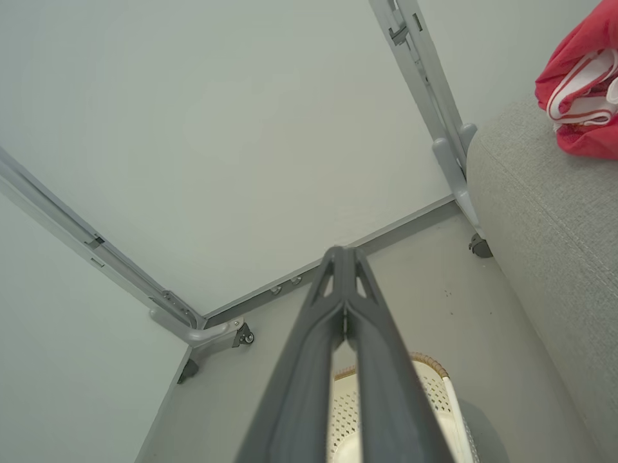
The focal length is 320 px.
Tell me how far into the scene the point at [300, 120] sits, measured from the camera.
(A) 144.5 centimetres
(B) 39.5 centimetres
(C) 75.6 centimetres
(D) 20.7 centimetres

(C)

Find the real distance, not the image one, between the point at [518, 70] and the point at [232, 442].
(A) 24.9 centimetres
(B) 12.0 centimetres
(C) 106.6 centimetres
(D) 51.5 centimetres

(C)

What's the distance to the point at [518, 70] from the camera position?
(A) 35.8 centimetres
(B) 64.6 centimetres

(B)

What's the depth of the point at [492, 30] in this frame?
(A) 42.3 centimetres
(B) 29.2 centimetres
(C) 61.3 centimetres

(C)

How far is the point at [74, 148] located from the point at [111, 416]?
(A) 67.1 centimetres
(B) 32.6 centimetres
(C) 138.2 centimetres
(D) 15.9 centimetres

(A)

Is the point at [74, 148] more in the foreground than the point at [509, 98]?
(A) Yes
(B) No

(B)

